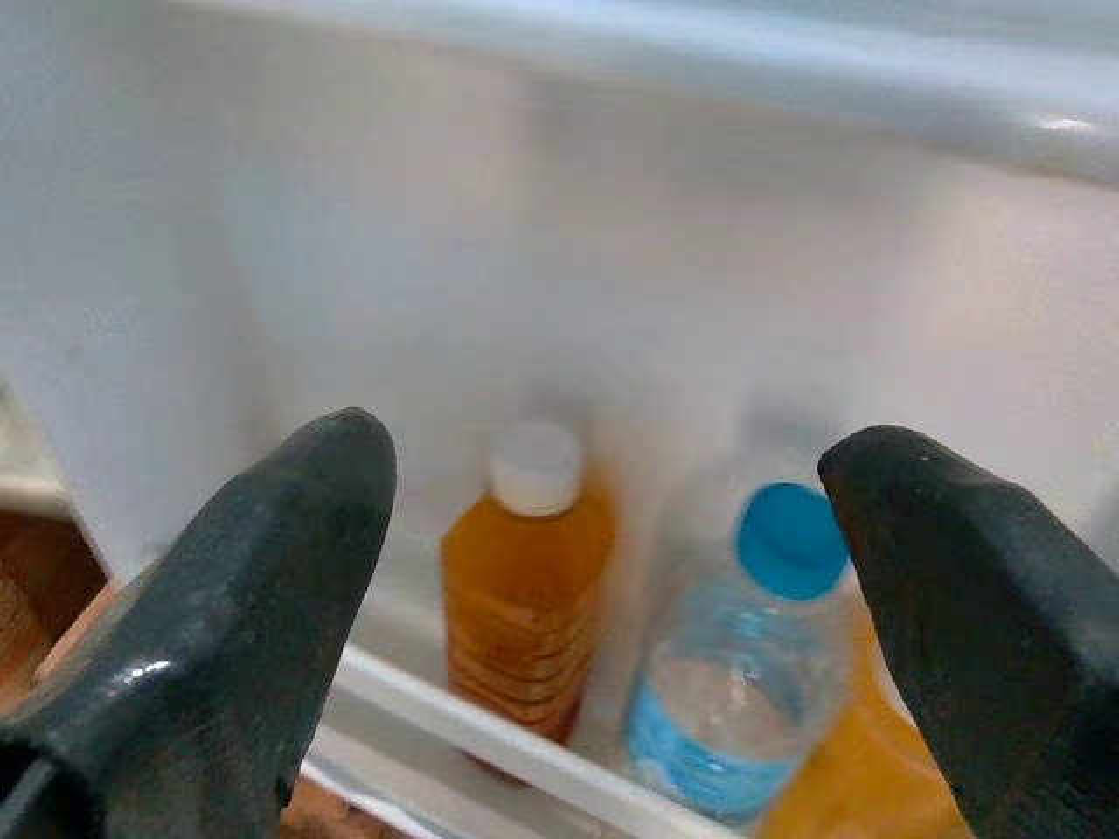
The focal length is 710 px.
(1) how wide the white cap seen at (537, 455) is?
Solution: 3.0 centimetres
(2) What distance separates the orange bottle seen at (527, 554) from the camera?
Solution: 23.6 centimetres
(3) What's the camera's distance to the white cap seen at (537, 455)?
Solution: 22.3 centimetres
